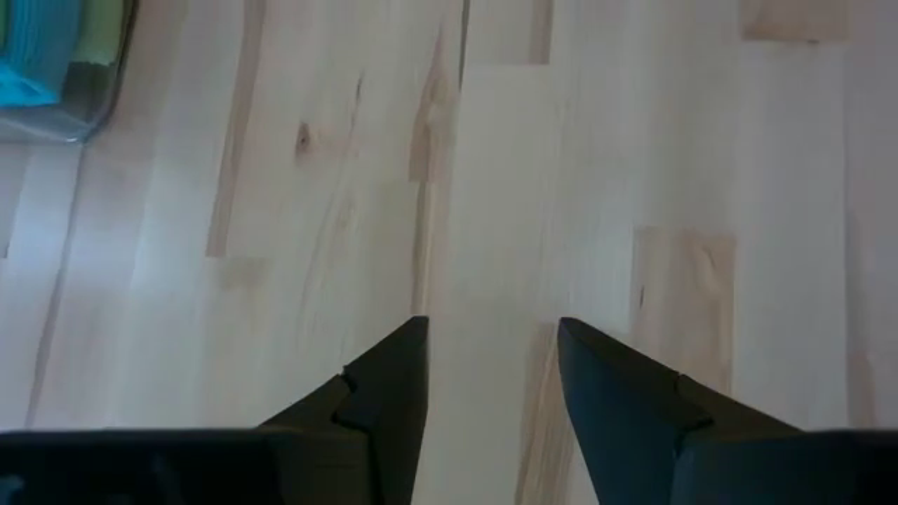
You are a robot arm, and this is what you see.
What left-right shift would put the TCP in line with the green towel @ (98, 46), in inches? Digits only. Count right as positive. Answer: -8.5
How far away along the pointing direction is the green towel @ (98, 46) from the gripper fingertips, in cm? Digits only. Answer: 18.7
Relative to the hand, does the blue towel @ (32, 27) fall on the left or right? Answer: left
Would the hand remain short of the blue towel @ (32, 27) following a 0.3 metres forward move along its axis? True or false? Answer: False
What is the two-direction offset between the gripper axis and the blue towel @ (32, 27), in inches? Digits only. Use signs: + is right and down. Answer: -8.6, -3.4
